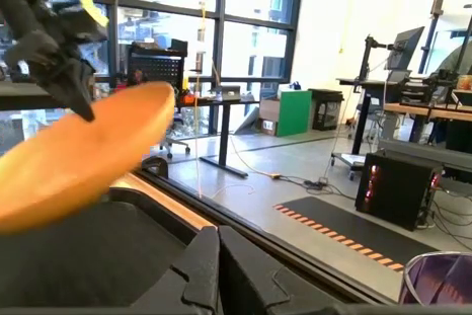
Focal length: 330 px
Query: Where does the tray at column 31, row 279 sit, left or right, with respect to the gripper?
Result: Left, no doubt.
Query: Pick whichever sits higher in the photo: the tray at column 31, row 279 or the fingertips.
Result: In the photo, the fingertips appear higher than the tray at column 31, row 279.
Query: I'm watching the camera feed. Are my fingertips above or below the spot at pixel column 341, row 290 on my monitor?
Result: The fingertips appear above the spot at pixel column 341, row 290 in the photo.
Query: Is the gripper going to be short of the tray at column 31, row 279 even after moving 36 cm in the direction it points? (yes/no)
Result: No
